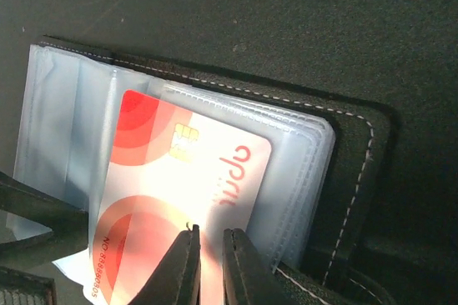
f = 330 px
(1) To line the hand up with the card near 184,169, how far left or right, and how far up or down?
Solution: Left 0.3 inches, up 0.7 inches
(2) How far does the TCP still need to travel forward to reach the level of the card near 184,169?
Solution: 0.6 inches
